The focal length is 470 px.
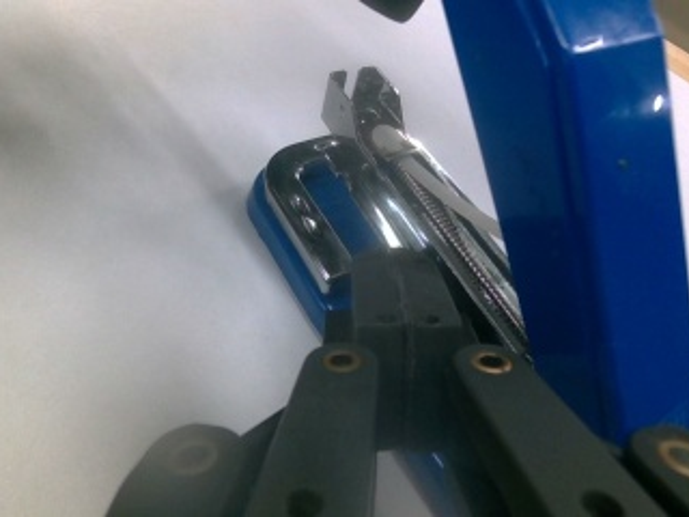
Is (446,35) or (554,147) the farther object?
(446,35)

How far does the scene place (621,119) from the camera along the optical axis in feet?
0.23

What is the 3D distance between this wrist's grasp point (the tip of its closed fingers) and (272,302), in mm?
31

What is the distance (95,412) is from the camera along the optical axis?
100 millimetres

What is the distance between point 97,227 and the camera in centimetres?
12.8

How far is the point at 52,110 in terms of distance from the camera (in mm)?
151

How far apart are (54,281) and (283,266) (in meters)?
0.06

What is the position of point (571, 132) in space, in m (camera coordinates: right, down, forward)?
(0.035, -0.019, 0.071)

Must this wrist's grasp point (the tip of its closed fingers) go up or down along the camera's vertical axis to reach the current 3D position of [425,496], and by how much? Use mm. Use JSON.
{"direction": "down", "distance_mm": 41}

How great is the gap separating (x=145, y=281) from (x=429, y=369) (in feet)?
0.27

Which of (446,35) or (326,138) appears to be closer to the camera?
(326,138)

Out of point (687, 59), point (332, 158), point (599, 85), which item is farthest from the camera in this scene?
point (687, 59)

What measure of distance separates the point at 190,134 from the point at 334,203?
0.209ft

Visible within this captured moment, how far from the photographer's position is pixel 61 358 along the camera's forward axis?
106 millimetres

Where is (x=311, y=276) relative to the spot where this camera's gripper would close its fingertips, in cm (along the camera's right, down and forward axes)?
(-1.8, -0.2, 0.9)

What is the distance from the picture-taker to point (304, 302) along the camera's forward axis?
0.12 m

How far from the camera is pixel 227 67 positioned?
181 mm

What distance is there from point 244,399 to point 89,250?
5.8 cm

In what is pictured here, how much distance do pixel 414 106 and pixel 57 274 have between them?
0.14 metres

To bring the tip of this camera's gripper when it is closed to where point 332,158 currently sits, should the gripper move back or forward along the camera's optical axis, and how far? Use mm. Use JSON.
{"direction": "forward", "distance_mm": 18}

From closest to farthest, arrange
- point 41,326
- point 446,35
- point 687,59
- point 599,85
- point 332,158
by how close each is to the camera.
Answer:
point 599,85
point 41,326
point 332,158
point 446,35
point 687,59

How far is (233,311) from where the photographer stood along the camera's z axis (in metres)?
0.12

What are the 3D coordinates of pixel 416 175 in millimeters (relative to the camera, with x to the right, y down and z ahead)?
(17, -19, 110)

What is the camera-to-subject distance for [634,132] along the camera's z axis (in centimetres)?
7.2

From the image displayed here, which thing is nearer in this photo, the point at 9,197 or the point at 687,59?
the point at 9,197

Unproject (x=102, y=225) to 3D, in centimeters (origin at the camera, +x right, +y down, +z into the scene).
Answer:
(-6.6, -0.9, 12.8)
